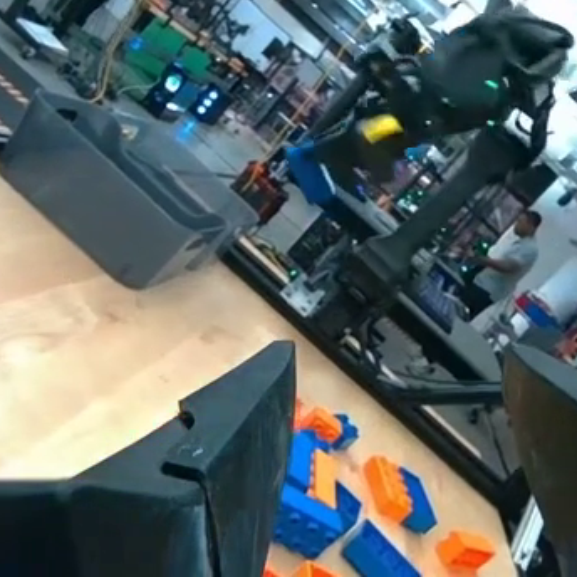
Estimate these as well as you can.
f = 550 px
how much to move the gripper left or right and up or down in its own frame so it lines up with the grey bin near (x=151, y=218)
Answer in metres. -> Left by 0.189 m, down by 0.061 m
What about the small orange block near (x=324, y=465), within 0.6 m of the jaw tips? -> Yes
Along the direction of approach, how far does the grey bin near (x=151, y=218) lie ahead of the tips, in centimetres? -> 39.2 cm
